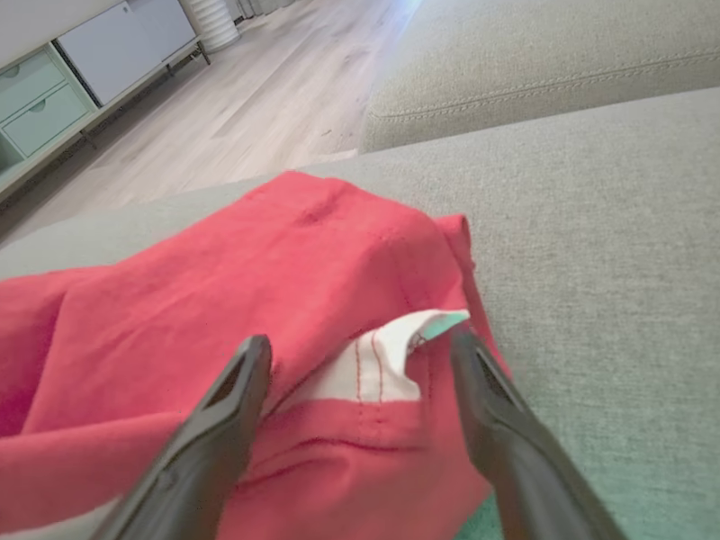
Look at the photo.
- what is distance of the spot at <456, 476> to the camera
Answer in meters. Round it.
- roughly 0.11 meters
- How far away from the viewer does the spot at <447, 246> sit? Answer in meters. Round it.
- roughly 0.13 meters
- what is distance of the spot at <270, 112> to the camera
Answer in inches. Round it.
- roughly 68 inches
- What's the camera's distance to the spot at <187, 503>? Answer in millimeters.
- roughly 65 millimeters
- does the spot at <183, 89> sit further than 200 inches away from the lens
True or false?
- false
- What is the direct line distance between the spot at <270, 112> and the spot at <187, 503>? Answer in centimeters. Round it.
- roughly 179 centimeters
